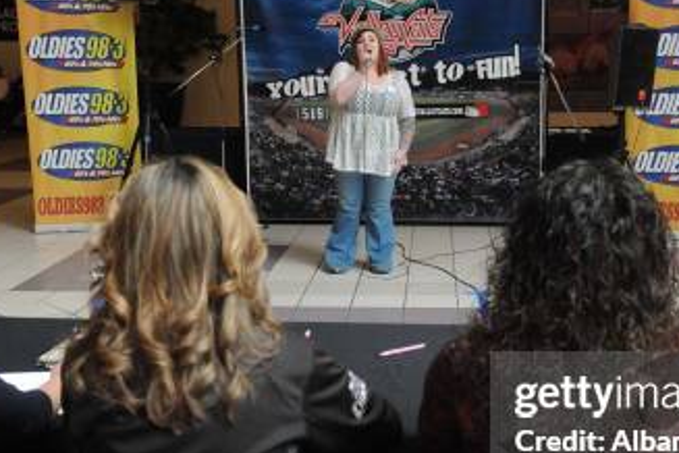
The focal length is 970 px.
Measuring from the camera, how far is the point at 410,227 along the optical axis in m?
6.93

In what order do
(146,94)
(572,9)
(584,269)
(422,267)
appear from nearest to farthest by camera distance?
(584,269)
(422,267)
(146,94)
(572,9)

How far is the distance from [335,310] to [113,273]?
134 inches

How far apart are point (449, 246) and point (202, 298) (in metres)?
5.00

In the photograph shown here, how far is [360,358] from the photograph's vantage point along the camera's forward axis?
219 cm

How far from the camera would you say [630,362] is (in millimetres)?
1328

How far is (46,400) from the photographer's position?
169 centimetres

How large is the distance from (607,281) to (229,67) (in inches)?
486

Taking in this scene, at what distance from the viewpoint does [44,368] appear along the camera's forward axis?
210 cm

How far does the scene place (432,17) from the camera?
655cm

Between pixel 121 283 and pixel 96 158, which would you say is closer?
pixel 121 283

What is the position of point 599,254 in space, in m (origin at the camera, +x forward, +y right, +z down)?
(1.32, 0.36, 0.04)

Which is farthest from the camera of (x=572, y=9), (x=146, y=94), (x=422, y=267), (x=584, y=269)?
(x=572, y=9)

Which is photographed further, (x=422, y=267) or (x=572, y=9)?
(x=572, y=9)

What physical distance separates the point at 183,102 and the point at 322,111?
674 centimetres

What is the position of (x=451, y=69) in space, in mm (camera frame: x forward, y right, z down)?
(6595, 762, -1057)

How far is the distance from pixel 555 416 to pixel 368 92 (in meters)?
4.06

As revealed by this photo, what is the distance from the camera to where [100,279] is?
1.49 metres

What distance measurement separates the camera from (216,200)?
4.78 ft

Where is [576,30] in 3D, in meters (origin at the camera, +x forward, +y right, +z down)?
(12.50, 3.05, -2.52)

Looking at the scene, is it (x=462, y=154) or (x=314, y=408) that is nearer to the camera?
(x=314, y=408)

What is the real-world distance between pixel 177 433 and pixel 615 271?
655mm

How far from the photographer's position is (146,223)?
1.43 metres
